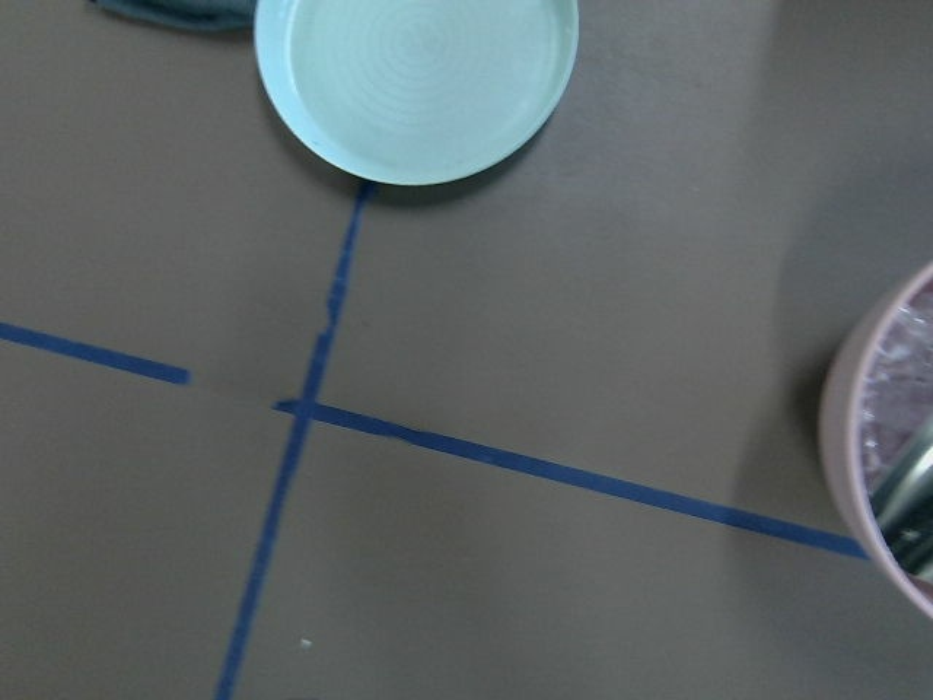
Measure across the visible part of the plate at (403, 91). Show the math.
Actual size ≈ 17.0 cm
Opposite edges: (267, 92), (561, 92)
Size in pixels = 561 − 267 = 294 px
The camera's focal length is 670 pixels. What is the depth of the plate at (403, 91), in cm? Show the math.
Depth = focal length × actual size ÷ size in pixels = 670 × 17.0 ÷ 294 = 38.7 cm
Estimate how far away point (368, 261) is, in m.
0.401
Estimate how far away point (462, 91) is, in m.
0.402
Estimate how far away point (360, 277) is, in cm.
40.1
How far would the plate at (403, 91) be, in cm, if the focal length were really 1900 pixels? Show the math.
Depth = focal length × actual size ÷ size in pixels = 1900 × 17.0 ÷ 294 = 109.9 cm
